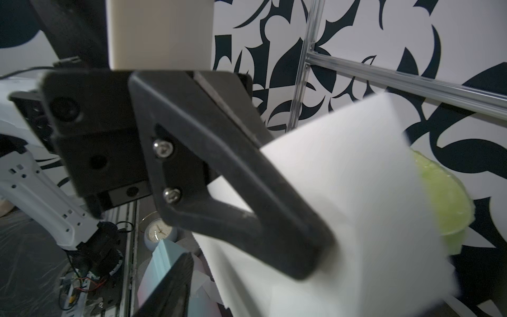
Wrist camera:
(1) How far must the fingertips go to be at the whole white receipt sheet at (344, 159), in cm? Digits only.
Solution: 7.9
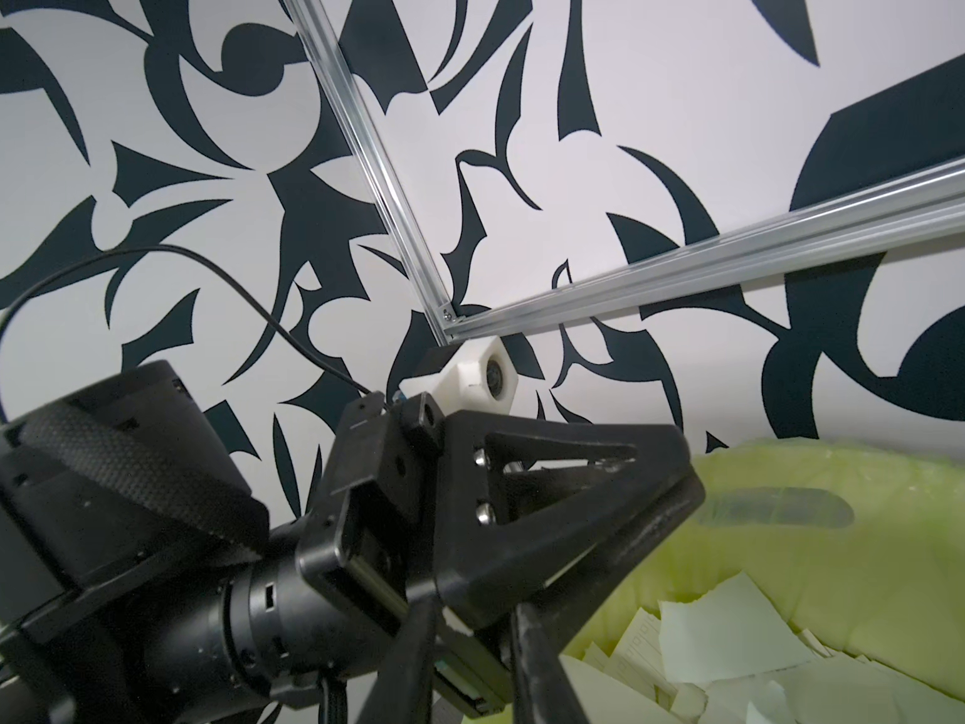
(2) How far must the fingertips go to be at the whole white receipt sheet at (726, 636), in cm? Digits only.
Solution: 25.4
